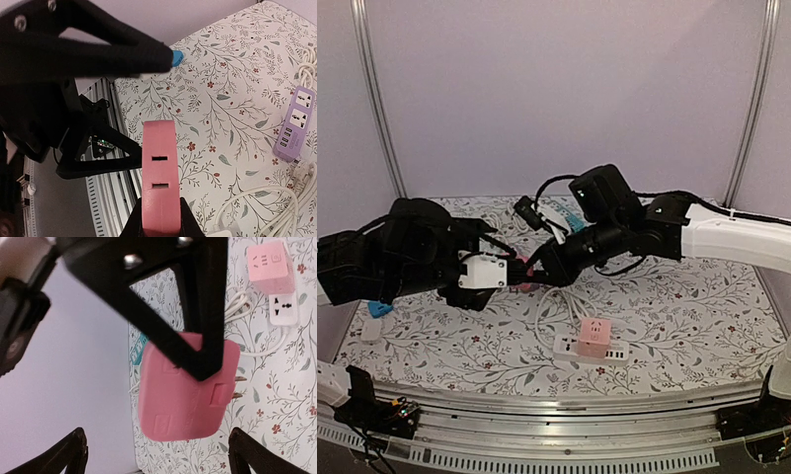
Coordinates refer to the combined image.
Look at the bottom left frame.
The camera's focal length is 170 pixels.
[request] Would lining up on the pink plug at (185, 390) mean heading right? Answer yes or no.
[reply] yes
